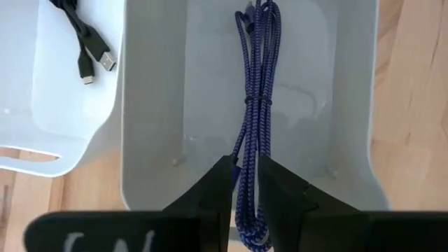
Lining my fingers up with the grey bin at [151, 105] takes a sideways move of 2.3 inches to the left.
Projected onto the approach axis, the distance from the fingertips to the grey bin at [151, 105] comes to 1.9 inches.
